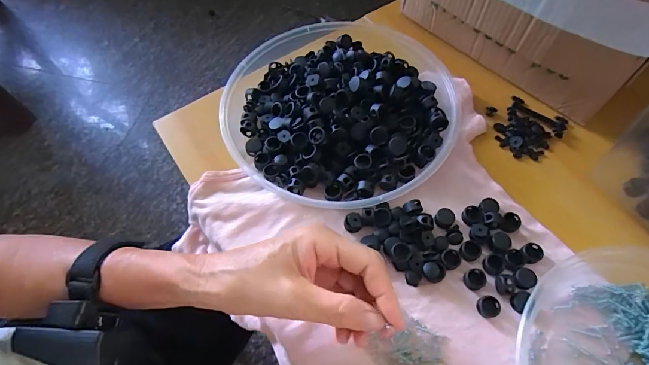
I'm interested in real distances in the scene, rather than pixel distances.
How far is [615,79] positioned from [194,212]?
1.379ft

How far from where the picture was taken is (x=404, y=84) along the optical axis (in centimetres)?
37.0

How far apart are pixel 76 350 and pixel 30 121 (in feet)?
3.485

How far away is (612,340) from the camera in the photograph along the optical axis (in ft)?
0.896

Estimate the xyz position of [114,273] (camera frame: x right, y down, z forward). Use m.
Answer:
(-0.150, 0.065, 0.260)

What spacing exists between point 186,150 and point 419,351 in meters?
0.302

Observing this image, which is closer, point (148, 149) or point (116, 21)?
point (148, 149)

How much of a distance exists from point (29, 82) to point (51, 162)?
1.087 feet

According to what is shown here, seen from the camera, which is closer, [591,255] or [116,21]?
[591,255]

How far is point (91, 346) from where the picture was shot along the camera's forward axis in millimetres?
240

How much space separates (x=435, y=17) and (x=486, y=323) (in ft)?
1.128

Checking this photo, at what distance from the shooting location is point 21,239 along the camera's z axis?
0.977ft

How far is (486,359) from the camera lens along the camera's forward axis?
0.906 ft

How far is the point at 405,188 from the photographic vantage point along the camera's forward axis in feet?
1.010

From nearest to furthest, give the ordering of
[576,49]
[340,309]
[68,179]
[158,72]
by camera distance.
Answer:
1. [340,309]
2. [576,49]
3. [68,179]
4. [158,72]

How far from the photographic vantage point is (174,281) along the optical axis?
24.1 cm

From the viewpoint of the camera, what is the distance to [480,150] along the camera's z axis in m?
0.365

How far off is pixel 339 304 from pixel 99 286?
177 mm

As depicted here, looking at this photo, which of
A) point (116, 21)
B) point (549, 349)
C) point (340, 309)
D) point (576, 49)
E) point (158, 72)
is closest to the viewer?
point (340, 309)

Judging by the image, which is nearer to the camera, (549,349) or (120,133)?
(549,349)

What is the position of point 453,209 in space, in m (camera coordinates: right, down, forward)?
(0.123, 0.025, 0.333)

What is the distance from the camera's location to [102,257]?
0.269 meters

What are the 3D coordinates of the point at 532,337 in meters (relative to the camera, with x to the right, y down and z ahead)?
(0.166, 0.124, 0.277)
